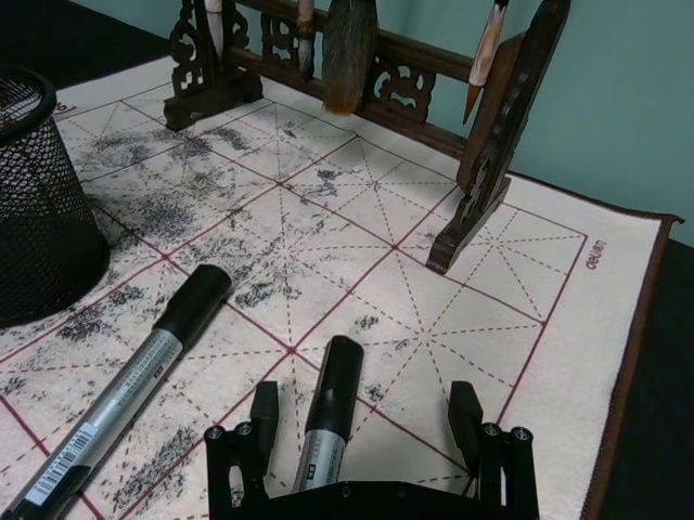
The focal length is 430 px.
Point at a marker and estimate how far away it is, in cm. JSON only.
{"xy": [61, 477], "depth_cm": 15.3}
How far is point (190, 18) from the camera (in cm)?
32.8
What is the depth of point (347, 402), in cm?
18.4
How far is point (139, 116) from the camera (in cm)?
36.6
